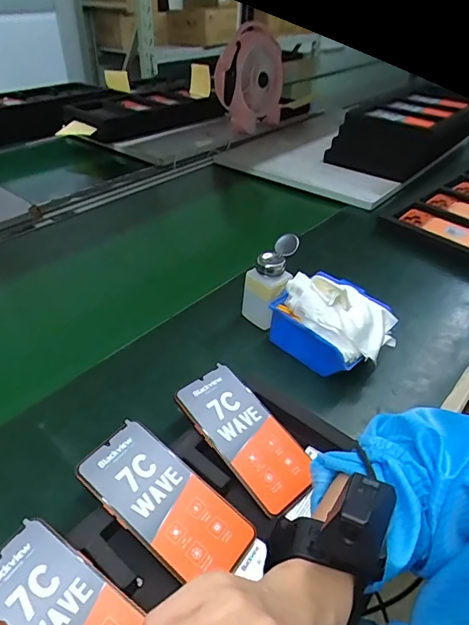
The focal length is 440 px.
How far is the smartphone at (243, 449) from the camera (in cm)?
46.0
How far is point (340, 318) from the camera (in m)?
0.539
